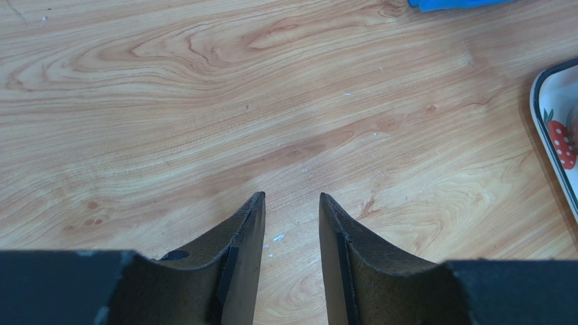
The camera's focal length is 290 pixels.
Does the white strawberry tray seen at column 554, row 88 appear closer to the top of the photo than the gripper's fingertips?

Yes.

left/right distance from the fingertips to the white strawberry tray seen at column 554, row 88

To line the gripper up with the white strawberry tray seen at column 554, row 88, it needs to move 26.1 centimetres right.

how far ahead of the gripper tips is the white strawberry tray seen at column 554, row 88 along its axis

The fingertips would draw level with the white strawberry tray seen at column 554, row 88 after a forward move of 16.6 centimetres.

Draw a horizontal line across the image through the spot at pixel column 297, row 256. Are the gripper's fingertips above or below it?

The gripper's fingertips appear above the spot at pixel column 297, row 256 in the image.

